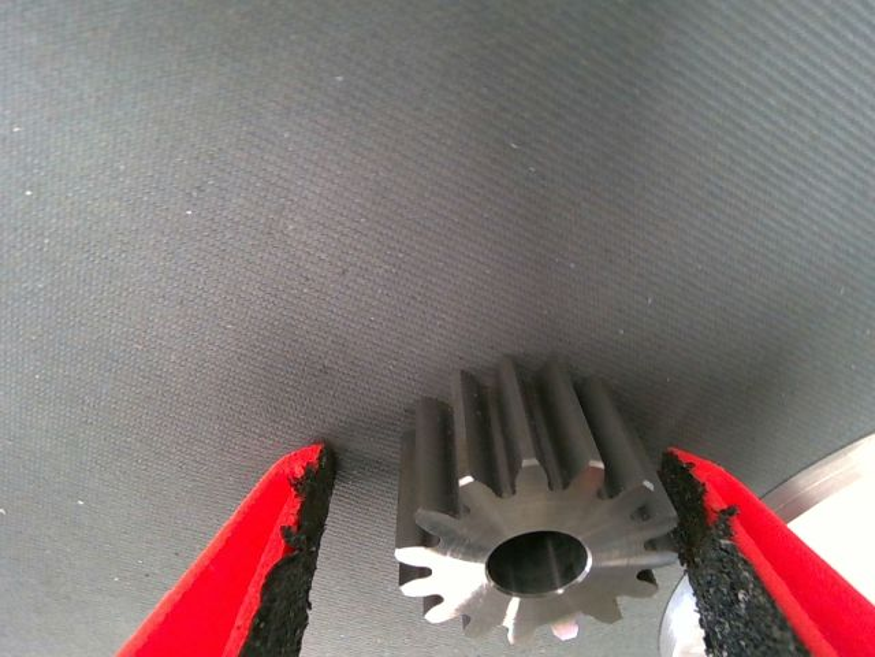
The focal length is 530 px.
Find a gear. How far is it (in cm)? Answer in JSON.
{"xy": [536, 513], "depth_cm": 7.2}
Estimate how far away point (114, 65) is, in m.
0.063
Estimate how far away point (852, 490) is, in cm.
9.8
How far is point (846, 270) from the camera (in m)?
0.081
